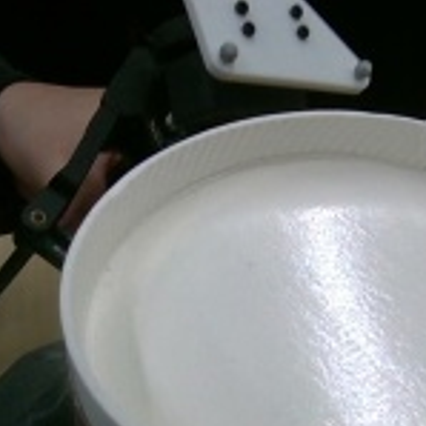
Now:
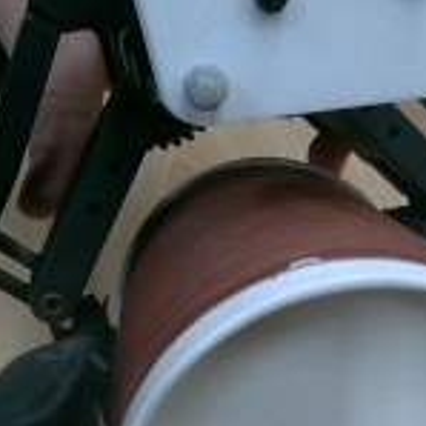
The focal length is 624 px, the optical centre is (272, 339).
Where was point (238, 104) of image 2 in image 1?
moved
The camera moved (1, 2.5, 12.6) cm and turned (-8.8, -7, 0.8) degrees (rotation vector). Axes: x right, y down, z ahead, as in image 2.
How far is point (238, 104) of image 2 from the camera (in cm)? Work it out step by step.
In image 1: it moved, so can't triangulate
Depth by eye ≈ 8.0 cm
